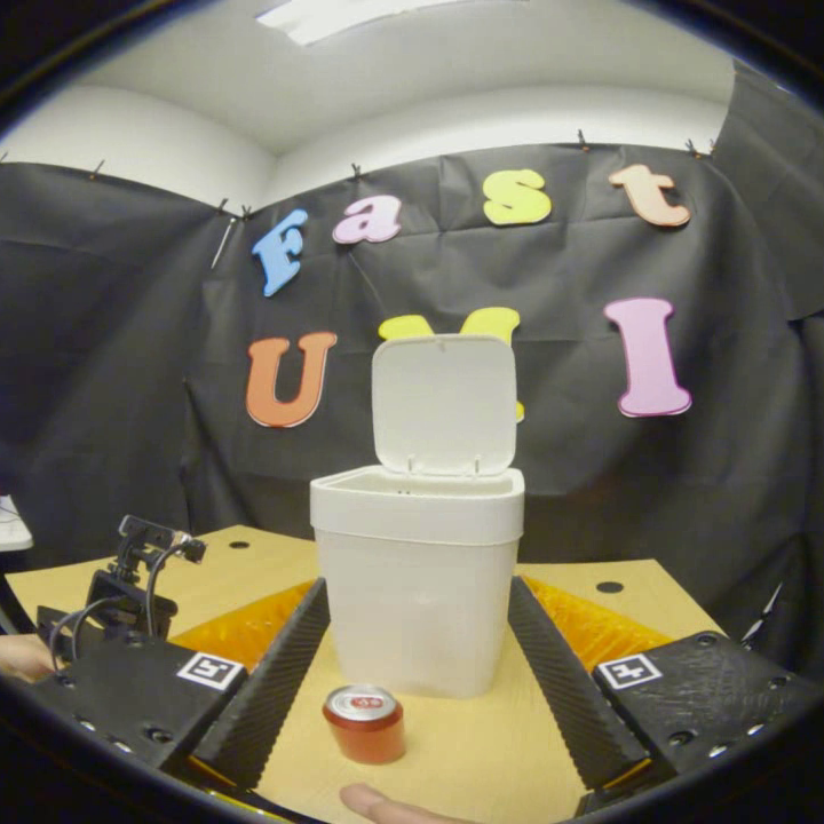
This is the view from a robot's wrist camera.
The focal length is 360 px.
**Tell me how wide the lid at (443, 373) is. In cm, please.**
roughly 19.0 cm

**From where this photo was taken, how far away is the lid at (443, 373) in cm?**
roughly 47.5 cm

